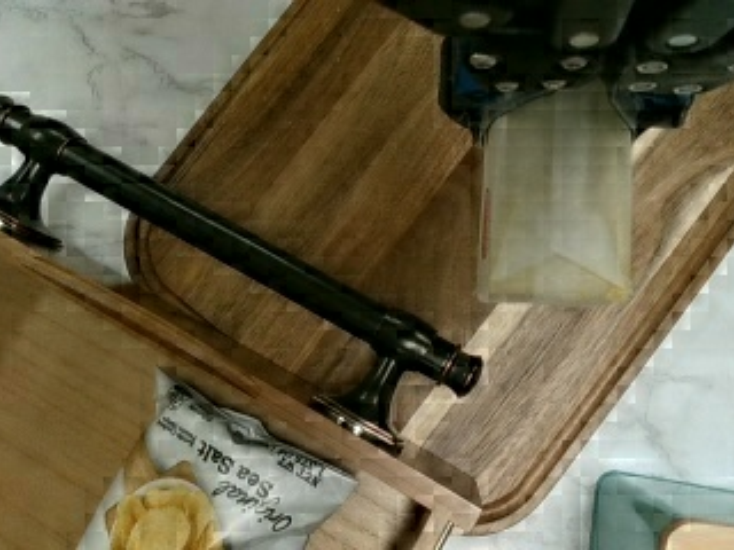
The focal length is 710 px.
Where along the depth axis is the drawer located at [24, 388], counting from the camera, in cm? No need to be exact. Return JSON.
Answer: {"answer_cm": 45}
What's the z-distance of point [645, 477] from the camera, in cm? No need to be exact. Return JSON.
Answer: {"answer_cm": 40}
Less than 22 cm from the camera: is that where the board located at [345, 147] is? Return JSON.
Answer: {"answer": false}
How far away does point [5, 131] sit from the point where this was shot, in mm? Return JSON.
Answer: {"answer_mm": 403}
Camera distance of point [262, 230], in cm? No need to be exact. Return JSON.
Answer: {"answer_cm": 45}
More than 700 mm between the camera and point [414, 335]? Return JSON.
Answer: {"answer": false}
